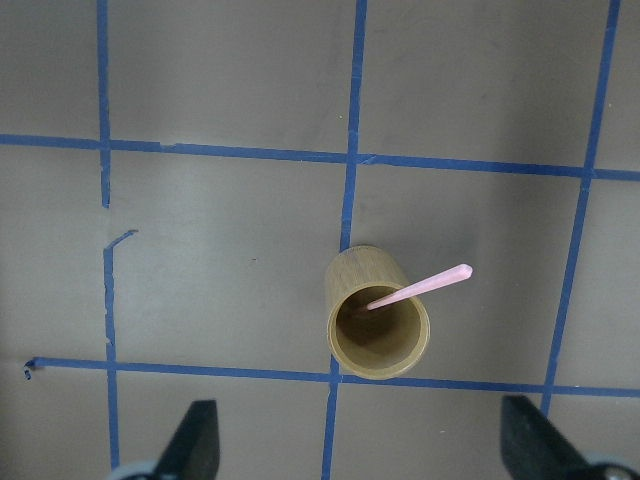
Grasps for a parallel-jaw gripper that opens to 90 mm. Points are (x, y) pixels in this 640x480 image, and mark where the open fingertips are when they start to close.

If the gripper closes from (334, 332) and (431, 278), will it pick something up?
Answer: No

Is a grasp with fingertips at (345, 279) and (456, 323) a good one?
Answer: No

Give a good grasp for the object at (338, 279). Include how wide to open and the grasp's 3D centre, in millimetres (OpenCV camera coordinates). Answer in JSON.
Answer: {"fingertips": [[321, 305], [431, 310]], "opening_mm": 90, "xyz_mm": [45, 56, 381]}

